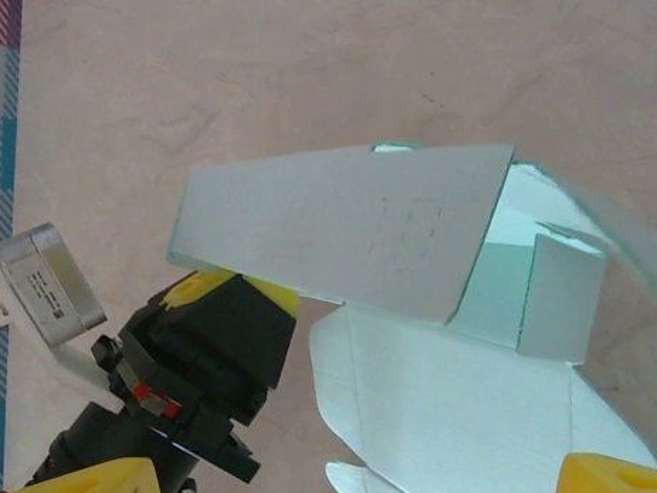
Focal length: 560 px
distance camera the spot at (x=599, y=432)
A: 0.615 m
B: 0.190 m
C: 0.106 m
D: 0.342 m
B
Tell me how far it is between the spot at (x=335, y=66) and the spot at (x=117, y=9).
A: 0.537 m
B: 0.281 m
B
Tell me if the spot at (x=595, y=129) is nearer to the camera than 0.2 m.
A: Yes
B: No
B
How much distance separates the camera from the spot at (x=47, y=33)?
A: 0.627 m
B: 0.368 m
A
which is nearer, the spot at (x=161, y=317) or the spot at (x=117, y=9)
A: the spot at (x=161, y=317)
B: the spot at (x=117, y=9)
A
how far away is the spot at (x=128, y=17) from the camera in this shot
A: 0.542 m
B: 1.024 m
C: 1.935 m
A
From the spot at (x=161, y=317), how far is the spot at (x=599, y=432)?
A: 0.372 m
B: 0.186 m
B
